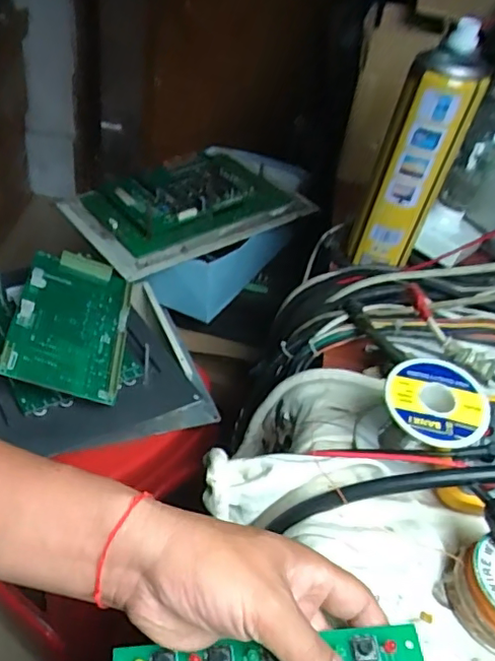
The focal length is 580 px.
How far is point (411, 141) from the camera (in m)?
0.513
